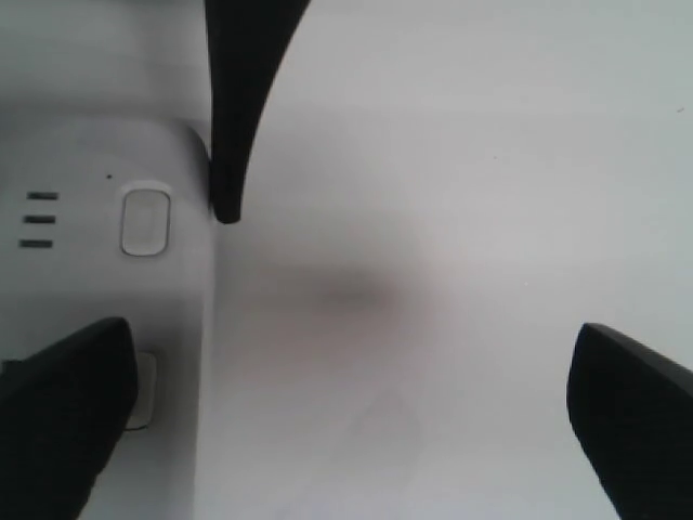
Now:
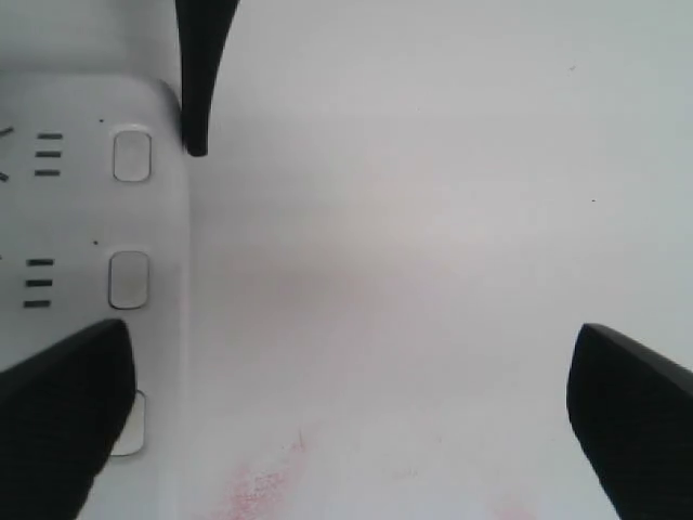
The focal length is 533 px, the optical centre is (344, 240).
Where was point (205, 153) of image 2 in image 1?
[238, 219]
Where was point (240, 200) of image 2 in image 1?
[275, 269]
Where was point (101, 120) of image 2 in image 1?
[109, 176]
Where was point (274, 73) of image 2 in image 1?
[323, 112]
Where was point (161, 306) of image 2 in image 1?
[170, 419]
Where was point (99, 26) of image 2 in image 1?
[118, 51]
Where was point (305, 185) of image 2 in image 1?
[355, 252]
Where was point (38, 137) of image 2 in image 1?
[29, 196]
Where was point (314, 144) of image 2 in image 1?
[367, 201]
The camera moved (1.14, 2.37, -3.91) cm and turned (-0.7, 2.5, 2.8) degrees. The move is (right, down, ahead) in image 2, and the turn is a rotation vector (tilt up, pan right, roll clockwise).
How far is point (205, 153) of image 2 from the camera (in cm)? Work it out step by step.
Same point in image 1: (238, 219)
Lens distortion: small
Without the rotation = (238, 219) rotated by (0.7, -2.5, -2.8) degrees = (212, 218)
Disparity in y = 218 - 153 = 65 px
Pixels from centre = 218 - 240 = -22 px
Depth = (focal length * move down - pixels from centre * move ahead) / disparity = (533 * 2.37 - (-22) * (-3.91)) / 65 = (1263.21 - 86.02) / 65 = 1177.19 / 65 = 18.1 cm
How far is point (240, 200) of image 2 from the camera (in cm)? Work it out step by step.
Same point in image 1: (275, 269)
Lens distortion: small
Without the rotation = (275, 269) rotated by (0.7, -2.5, -2.8) degrees = (253, 267)
Disparity in y = 267 - 200 = 67 px
Pixels from centre = 267 - 240 = 27 px
Depth = (focal length * move down - pixels from centre * move ahead) / disparity = (533 * 2.37 - 27 * (-3.91)) / 67 = (1263.21 - (-105.57)) / 67 = 1368.78 / 67 = 20.4 cm
